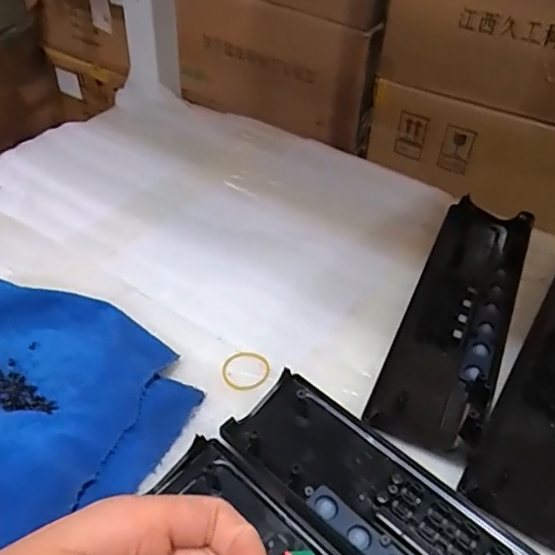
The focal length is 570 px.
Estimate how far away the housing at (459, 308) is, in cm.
40.8
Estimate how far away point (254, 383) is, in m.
0.366
